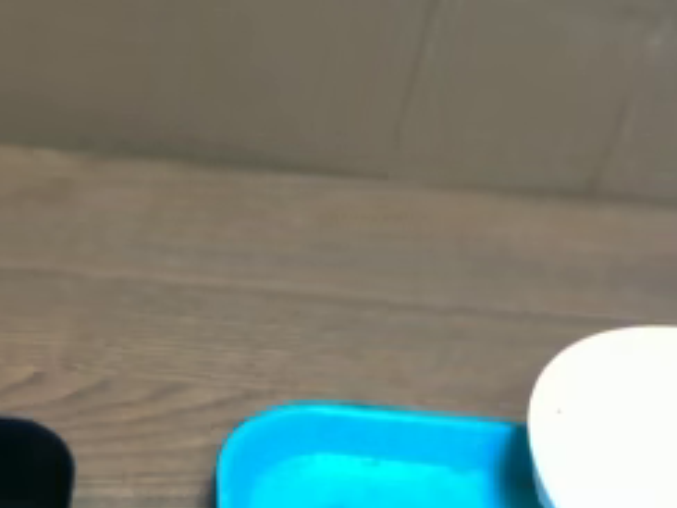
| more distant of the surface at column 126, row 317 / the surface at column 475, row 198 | The surface at column 475, row 198. |
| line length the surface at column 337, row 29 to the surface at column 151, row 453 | 322 mm. |
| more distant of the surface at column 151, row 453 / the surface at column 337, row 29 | The surface at column 337, row 29. |
